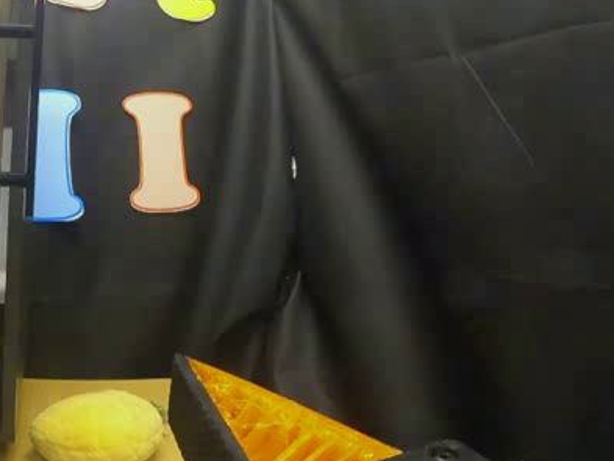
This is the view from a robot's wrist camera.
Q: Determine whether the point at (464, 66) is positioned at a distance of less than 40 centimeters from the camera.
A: No
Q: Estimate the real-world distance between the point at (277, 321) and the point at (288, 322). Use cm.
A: I'd say 3.0 centimeters.
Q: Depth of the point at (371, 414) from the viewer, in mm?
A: It's roughly 1008 millimeters from the lens.
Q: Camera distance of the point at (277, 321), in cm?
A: Close to 123.6 centimeters.
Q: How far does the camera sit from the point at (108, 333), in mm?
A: That's 1055 millimeters.
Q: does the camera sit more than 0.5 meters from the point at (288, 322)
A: Yes
